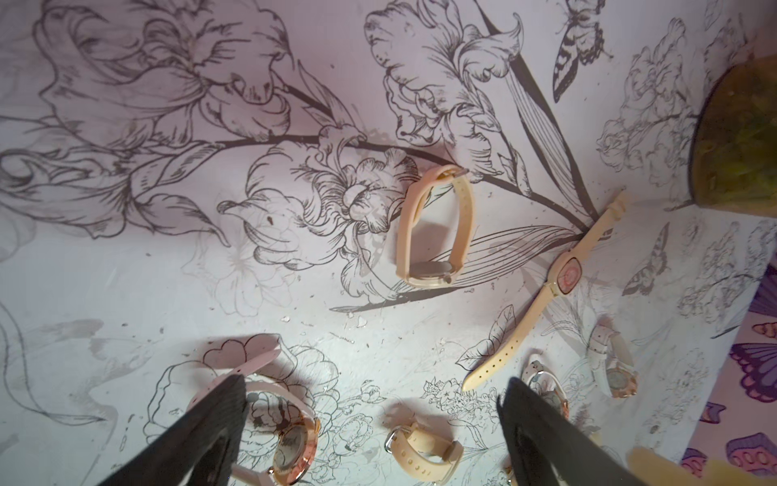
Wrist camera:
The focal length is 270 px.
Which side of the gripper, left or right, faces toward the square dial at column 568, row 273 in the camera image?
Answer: right
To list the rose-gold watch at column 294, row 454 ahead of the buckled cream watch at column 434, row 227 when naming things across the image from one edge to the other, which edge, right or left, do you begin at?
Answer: left
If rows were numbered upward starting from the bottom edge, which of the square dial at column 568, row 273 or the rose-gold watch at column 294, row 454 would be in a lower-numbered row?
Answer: the rose-gold watch
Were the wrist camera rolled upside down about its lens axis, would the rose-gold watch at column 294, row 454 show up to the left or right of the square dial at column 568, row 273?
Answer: right
